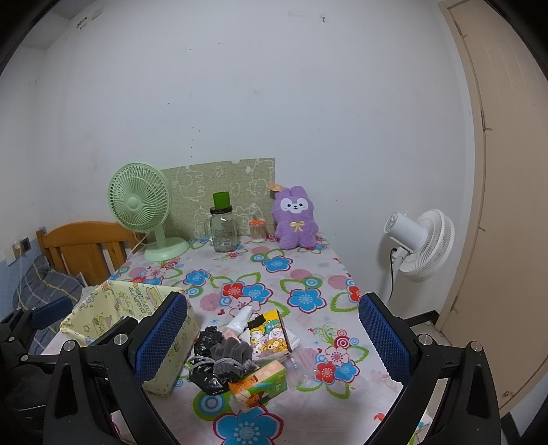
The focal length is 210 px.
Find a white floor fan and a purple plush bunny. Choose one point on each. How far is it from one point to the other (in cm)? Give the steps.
White floor fan: pixel (425, 240), depth ≈ 61.6 cm
Purple plush bunny: pixel (291, 209), depth ≈ 67.4 cm
Difference across the image ≈ 49.9 cm
Depth difference = 67.4 - 61.6 = 5.8 cm
Total distance = √(difference across the image² + depth difference²) = √(49.9² + 5.8²) = 50.2 cm
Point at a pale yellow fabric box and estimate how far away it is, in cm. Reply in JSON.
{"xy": [113, 300], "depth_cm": 32.6}
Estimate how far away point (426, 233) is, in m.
0.621
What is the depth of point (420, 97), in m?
0.612
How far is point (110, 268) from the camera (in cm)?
82.6
